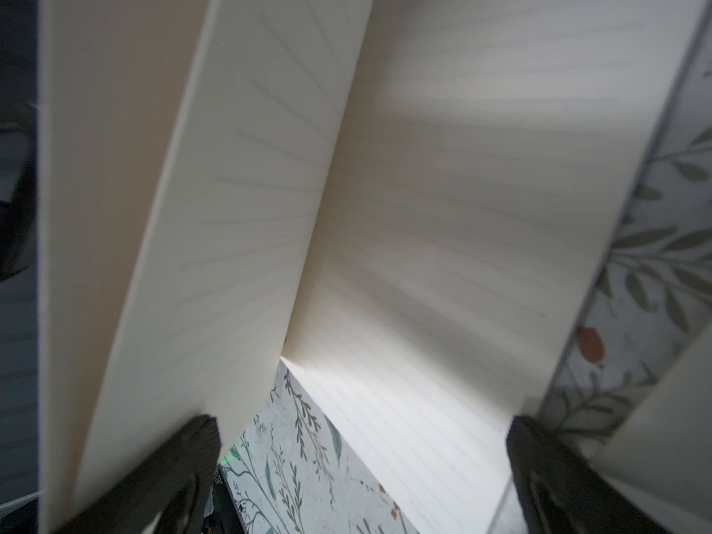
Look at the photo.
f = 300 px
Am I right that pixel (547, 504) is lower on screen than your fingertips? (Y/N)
Y
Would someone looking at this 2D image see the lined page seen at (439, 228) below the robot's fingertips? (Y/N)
N
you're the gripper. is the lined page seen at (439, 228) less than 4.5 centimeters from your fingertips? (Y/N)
N
